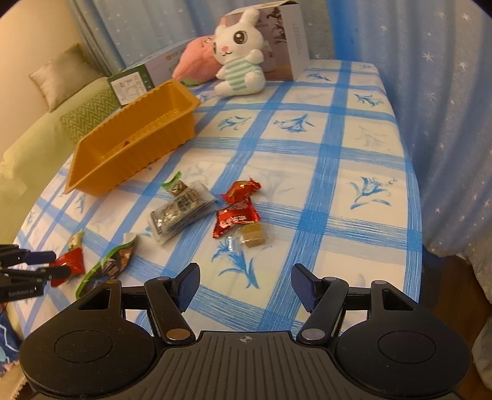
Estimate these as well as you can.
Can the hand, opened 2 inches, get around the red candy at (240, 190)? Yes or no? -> yes
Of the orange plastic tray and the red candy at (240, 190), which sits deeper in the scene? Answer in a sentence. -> The orange plastic tray is deeper.
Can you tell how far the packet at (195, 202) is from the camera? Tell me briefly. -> About 10.2 inches from the camera.
